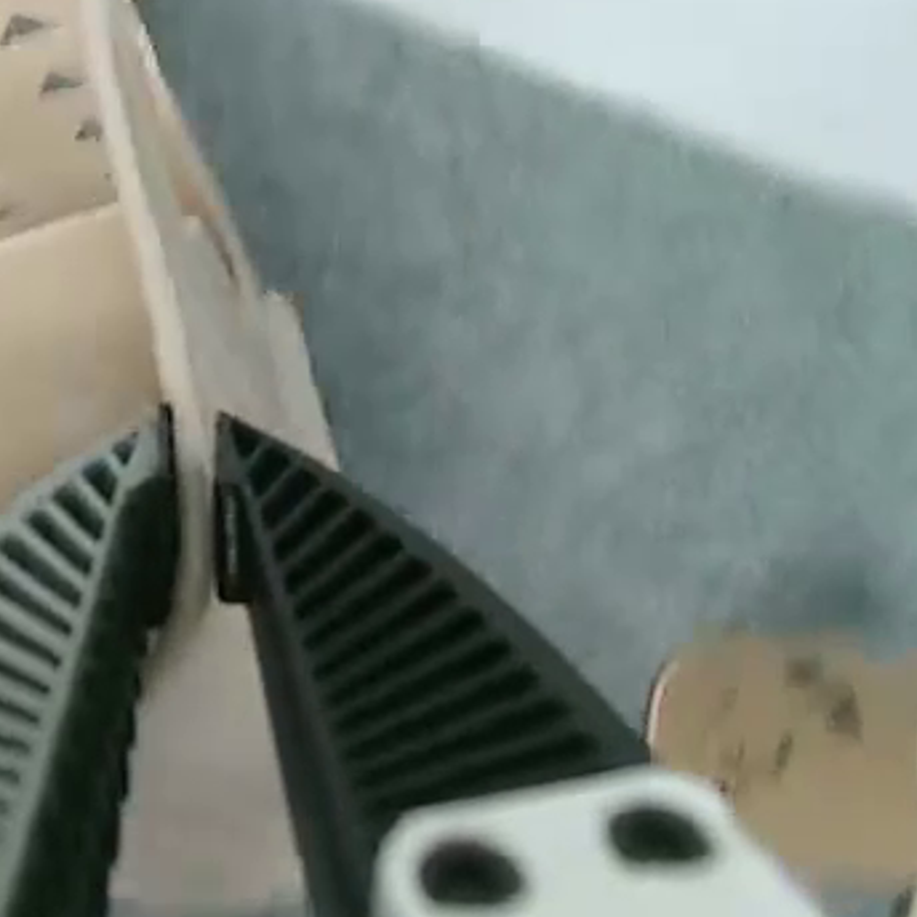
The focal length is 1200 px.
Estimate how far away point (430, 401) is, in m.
0.35
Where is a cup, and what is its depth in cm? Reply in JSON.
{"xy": [870, 742], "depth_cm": 28.7}
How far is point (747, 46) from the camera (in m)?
0.38
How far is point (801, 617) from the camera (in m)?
0.38
